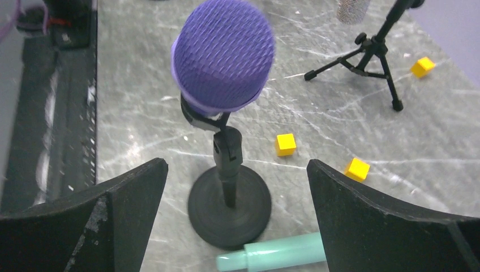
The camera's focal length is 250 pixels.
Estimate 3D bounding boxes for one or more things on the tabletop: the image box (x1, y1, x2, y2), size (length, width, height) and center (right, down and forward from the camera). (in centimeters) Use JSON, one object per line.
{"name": "yellow cube", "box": [275, 134, 296, 156], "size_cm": [2.8, 2.6, 2.5], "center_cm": [6.8, 1.6, 37.8]}

